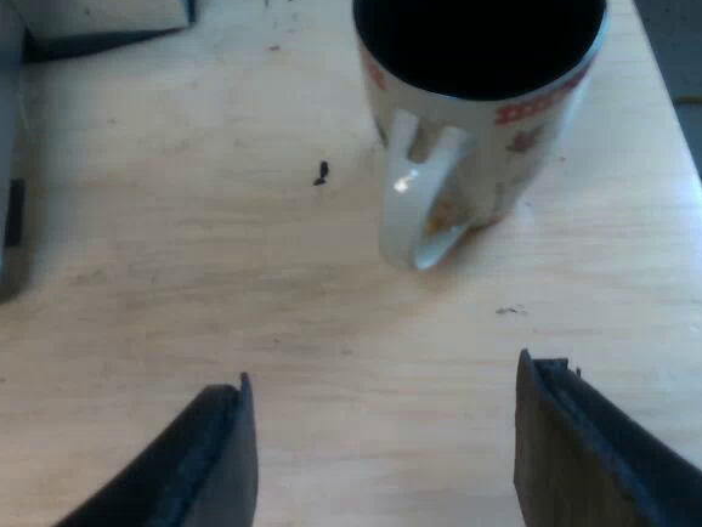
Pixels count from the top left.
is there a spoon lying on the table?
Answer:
No, there's no spoon on the table.
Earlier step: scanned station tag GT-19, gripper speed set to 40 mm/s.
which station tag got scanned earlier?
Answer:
The station tag scanned earlier was GT-19.
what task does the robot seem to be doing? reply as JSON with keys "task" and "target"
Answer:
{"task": "probably reaching to pick up a mug", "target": "mug"}
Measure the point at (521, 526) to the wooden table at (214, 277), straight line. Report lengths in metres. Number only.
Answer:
0.157
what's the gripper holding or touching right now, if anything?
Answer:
Nothing, the fingers are open and empty.
